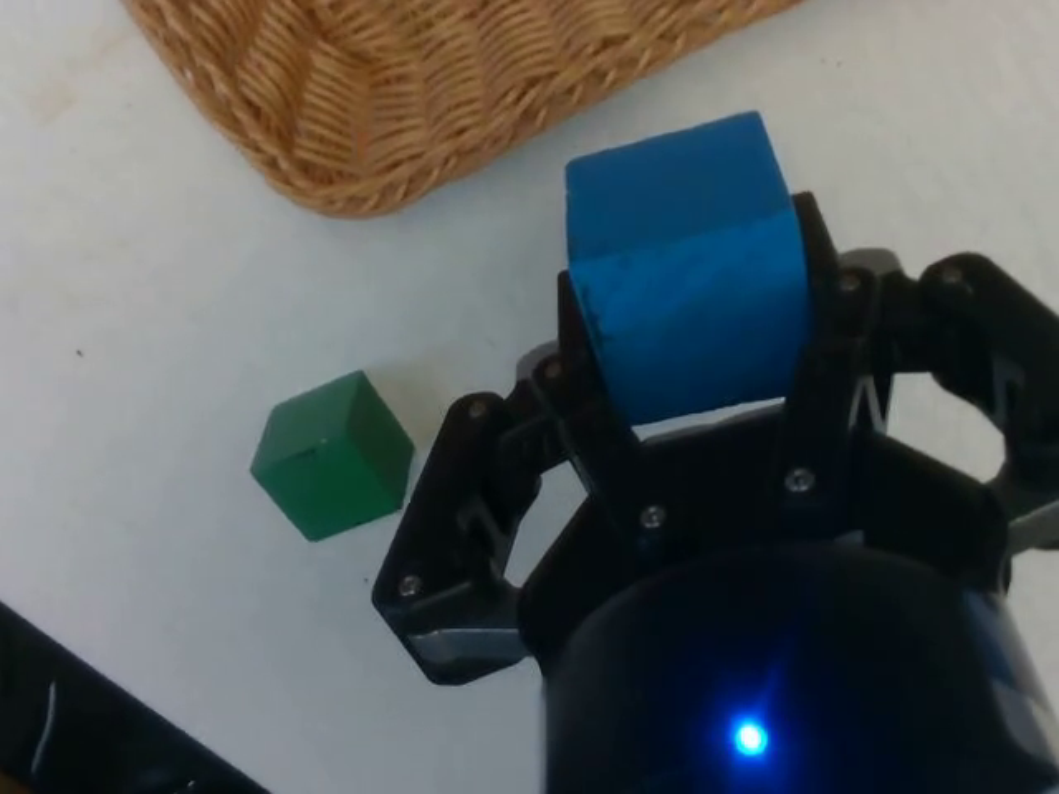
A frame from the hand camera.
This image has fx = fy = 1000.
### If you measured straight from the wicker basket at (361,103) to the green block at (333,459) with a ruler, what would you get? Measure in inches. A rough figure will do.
6 inches

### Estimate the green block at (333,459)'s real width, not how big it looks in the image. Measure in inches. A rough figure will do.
3 inches

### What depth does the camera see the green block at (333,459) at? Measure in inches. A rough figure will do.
17 inches

